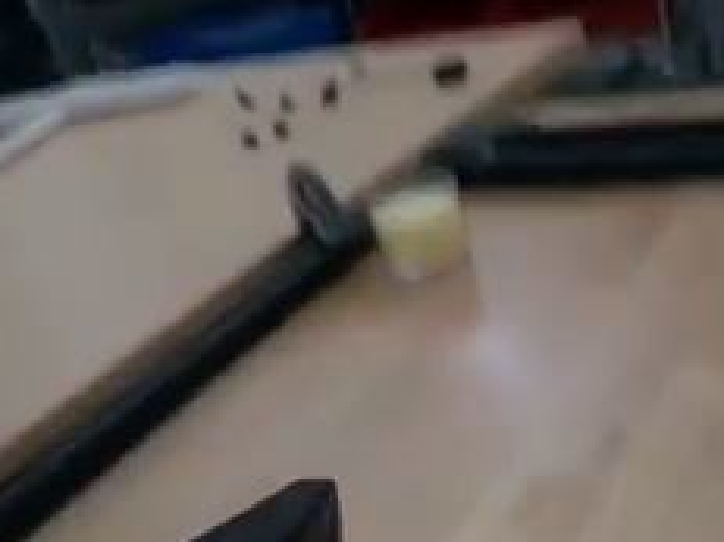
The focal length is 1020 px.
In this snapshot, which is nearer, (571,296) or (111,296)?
(571,296)

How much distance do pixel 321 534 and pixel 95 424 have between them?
0.381 m

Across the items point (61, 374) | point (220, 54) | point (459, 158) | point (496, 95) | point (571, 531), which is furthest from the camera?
point (220, 54)

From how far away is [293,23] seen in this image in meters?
3.161

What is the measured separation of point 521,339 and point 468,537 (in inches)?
5.49

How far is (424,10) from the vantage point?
328.9cm

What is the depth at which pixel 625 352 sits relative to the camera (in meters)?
0.424

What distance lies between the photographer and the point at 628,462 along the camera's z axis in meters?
0.352

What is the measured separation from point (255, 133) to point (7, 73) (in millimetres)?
2911

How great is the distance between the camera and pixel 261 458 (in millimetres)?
424

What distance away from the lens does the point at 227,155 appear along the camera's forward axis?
892mm

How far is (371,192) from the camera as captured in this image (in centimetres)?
68.1

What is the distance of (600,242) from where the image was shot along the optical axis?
0.537 meters

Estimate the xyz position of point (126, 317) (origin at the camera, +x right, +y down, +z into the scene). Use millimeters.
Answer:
(-127, 27, 590)

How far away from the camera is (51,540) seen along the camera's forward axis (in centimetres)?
40.9

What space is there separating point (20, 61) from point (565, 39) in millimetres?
2887

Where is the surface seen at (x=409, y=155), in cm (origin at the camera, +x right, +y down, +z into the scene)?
(3.6, -8.3, 74.3)

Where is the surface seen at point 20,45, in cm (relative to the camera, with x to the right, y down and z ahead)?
(-107.0, -71.5, 353.3)

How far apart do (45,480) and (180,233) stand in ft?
0.993

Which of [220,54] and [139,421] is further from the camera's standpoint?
[220,54]

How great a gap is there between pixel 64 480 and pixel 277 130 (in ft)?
1.740

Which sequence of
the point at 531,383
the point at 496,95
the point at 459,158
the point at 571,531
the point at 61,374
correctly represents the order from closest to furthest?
the point at 571,531 → the point at 531,383 → the point at 61,374 → the point at 459,158 → the point at 496,95

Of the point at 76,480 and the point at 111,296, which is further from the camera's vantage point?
the point at 111,296
